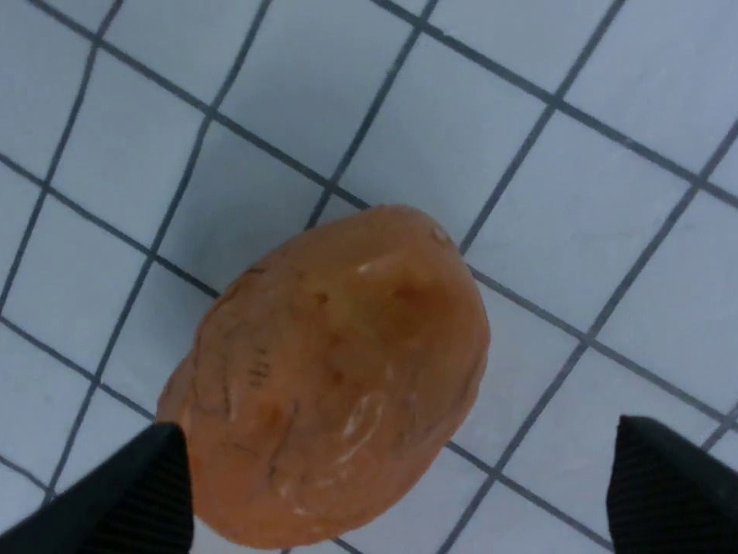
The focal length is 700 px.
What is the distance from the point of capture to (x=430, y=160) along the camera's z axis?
191mm

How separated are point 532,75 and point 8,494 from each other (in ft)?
0.762

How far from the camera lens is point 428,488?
0.211 meters

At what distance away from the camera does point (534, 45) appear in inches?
7.05

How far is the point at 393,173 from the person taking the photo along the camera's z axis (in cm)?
19.5

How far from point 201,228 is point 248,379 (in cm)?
8.3

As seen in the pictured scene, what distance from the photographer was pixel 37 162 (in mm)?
225

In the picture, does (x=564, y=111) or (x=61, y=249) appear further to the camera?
(x=61, y=249)

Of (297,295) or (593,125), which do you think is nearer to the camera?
(297,295)

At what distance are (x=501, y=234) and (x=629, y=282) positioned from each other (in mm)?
35

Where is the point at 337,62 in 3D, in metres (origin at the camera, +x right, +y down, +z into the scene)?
(-0.009, -0.059, 0.193)

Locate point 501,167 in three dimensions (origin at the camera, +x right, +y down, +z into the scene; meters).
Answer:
(0.035, -0.029, 0.187)

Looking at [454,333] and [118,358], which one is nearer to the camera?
[454,333]

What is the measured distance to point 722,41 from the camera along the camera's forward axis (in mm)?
168

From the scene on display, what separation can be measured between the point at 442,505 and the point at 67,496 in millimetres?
140

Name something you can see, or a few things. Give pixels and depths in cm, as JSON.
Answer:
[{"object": "potato", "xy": [336, 376], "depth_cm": 14.1}]

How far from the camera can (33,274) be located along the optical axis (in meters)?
0.234

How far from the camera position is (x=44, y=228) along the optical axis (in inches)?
9.02
